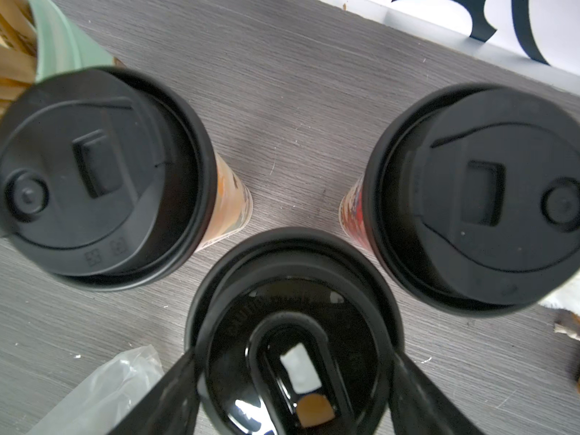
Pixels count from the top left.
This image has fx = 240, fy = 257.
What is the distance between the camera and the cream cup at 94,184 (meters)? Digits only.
0.090
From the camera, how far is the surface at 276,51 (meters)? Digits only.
0.283
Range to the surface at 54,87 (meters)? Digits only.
0.093
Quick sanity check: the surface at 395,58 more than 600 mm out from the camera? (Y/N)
N
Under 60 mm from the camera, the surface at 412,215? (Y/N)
N
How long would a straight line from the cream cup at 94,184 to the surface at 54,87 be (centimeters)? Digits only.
3.7
